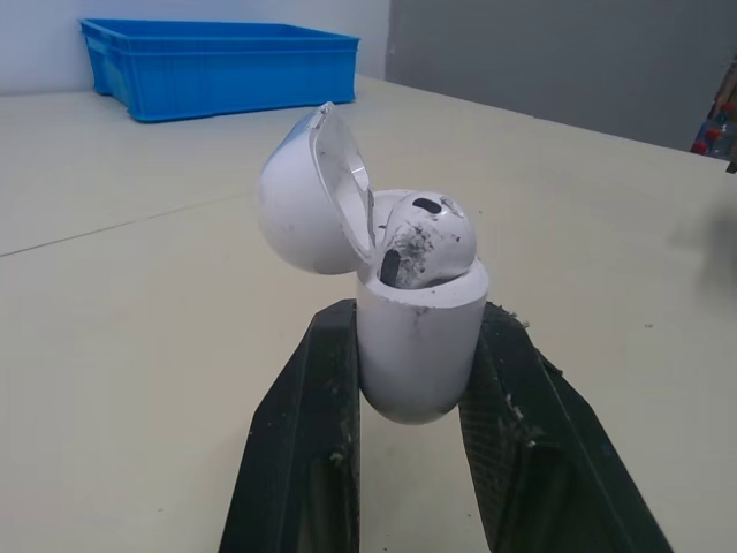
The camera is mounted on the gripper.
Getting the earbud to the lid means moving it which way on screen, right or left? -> left
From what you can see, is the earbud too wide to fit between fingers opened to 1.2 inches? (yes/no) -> No.
